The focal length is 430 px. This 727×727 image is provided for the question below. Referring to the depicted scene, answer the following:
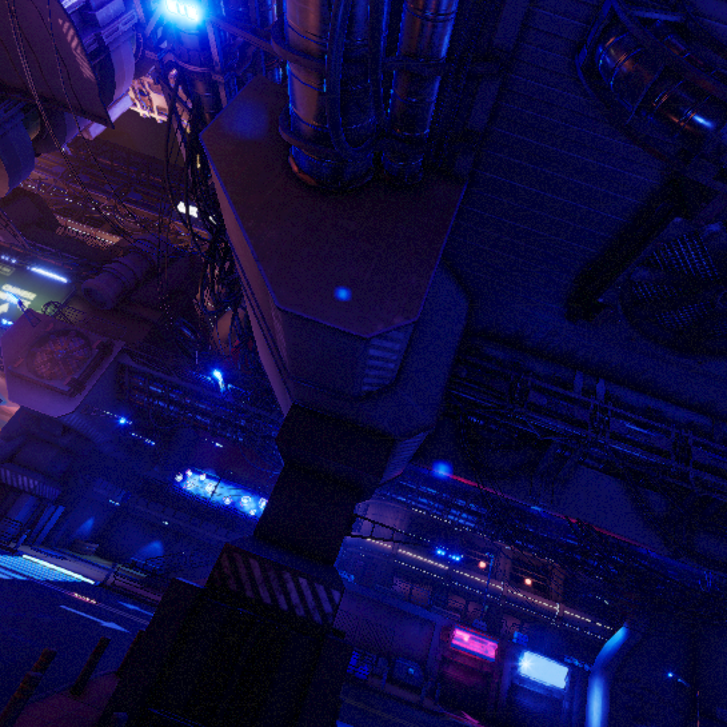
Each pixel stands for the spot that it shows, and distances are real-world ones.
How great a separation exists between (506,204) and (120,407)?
3172 centimetres

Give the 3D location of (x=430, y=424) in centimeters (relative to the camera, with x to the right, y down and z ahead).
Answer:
(184, 167, 1150)

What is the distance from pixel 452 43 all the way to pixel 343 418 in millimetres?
8412

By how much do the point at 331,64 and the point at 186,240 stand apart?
2676 inches

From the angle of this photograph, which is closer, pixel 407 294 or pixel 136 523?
pixel 407 294

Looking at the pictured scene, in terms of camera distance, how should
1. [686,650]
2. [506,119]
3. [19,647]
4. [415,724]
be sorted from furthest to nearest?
1. [686,650]
2. [415,724]
3. [19,647]
4. [506,119]

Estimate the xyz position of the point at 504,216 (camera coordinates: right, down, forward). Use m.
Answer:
(3.61, -3.72, 10.70)

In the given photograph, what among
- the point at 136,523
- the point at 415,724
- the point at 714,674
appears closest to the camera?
the point at 415,724

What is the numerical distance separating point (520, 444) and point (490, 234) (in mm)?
8268

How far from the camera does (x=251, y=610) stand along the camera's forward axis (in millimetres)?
9272

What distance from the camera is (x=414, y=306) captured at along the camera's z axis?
8.00 m

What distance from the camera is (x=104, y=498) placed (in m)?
35.2

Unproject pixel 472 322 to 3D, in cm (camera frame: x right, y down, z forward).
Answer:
(381, -142, 1456)

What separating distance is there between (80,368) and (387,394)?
84.4 ft

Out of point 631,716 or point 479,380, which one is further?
point 631,716

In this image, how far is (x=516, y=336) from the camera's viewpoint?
14381mm

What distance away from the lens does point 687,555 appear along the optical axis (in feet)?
44.8

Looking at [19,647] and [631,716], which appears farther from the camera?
[631,716]

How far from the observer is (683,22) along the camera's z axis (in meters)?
6.20

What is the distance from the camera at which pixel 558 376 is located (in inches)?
576

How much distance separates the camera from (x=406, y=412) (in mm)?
10977

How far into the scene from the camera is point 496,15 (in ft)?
23.6

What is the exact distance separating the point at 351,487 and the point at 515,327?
7534mm
